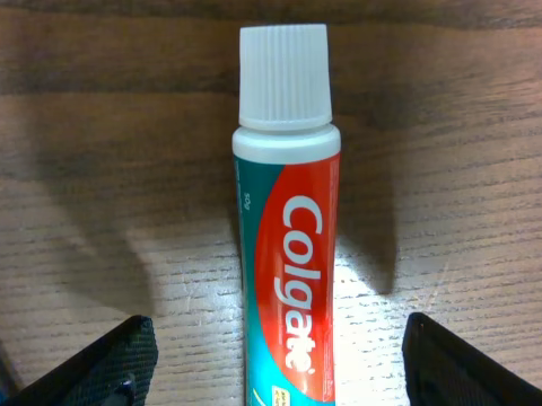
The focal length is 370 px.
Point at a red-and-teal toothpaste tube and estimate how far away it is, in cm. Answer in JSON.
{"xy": [286, 140], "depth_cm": 6.7}
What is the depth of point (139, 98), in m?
0.082
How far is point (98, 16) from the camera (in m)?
0.075
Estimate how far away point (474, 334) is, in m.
0.113
